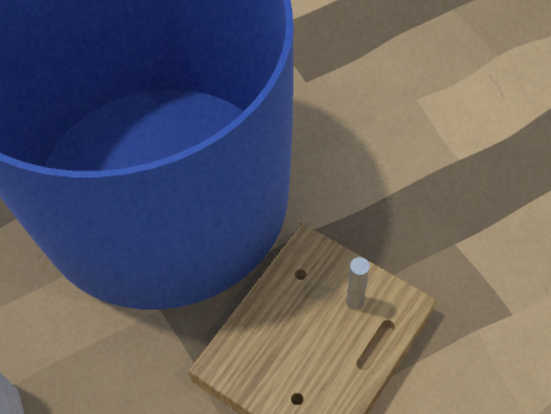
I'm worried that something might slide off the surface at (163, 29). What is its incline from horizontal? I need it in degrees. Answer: About 88°
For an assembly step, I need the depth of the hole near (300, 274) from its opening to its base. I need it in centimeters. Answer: About 0.6 cm
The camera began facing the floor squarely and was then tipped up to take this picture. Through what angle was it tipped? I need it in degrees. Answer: About 31°
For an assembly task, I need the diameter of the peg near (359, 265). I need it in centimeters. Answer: About 0.7 cm
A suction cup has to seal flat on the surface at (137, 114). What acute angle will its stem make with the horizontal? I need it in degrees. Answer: About 90°
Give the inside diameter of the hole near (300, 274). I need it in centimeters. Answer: About 0.5 cm
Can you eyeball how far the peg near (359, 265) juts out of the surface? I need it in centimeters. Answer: About 3.3 cm
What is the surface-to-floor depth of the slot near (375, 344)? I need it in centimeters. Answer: About 0.6 cm
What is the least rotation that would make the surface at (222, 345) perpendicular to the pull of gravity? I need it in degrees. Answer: About 0°
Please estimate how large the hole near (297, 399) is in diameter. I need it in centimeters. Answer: About 0.5 cm
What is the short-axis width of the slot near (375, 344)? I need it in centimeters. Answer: About 0.6 cm
